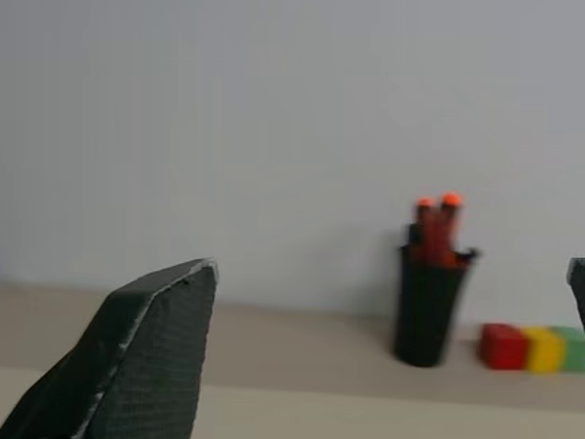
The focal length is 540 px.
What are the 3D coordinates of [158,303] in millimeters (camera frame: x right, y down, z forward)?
(-19, 12, 77)

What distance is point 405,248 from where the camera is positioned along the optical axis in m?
0.555

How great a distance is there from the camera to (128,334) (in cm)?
6.9

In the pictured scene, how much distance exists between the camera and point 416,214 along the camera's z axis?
1.949ft

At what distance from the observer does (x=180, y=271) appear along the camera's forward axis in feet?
0.305

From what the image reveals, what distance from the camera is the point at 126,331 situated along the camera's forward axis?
6.9cm

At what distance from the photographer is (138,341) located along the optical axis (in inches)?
2.74

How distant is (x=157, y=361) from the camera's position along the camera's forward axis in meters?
0.075

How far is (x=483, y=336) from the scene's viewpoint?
58.8 centimetres

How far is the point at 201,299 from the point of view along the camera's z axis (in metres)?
0.096
